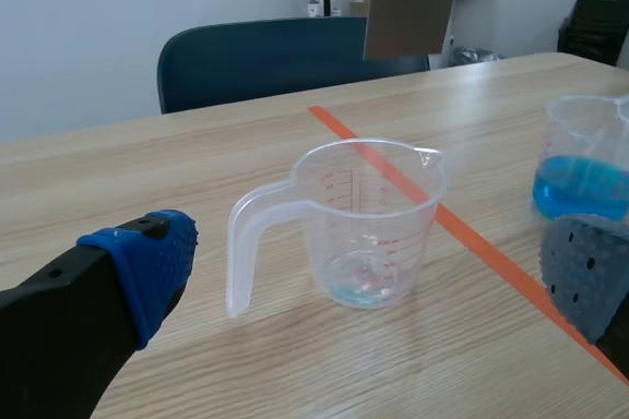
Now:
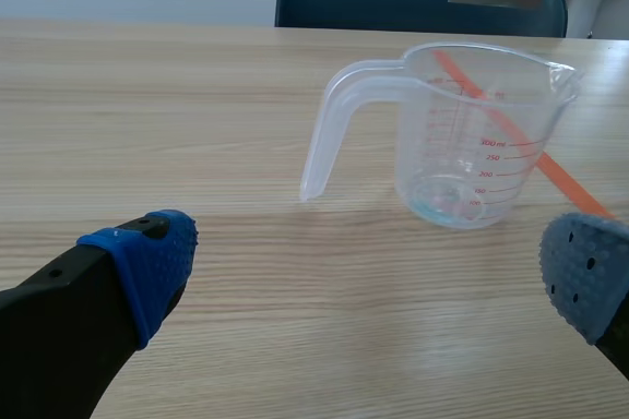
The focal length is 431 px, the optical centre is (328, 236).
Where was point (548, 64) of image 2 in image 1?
[419, 150]
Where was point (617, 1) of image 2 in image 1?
[465, 9]
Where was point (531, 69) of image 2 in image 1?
[406, 152]
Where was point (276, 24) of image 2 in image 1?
[163, 109]
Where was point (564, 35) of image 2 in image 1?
[428, 68]
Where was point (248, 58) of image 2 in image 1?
[143, 159]
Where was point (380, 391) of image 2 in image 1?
out of view
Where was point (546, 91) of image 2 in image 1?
[421, 173]
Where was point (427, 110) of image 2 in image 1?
[326, 226]
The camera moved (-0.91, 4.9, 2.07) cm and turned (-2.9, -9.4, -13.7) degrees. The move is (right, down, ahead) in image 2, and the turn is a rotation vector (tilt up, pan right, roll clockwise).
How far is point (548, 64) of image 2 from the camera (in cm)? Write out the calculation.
Same point in image 1: (419, 150)
Lens distortion: small
Without the rotation = (419, 150) rotated by (2.9, 9.4, 13.7) degrees = (519, 156)
Disparity in y = 156 − 64 = 92 px
Pixels from centre = 156 − 236 = -80 px
Depth = (focal length × move down − pixels from centre × move ahead) / disparity = (431 × 4.9 − (-80) × 2.07) / 92 = (2111.9 − (-165.6)) / 92 = 2277.5 / 92 = 24.8 cm
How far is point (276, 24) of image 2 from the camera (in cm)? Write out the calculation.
Same point in image 1: (163, 109)
Lens distortion: small
Without the rotation = (163, 109) rotated by (2.9, 9.4, 13.7) degrees = (273, 64)
Disparity in y = 64 − 24 = 40 px
Pixels from centre = 64 − 236 = -172 px
Depth = (focal length × move down − pixels from centre × move ahead) / disparity = (431 × 4.9 − (-172) × 2.07) / 40 = (2111.9 − (-356.04)) / 40 = 2467.94 / 40 = 61.7 cm
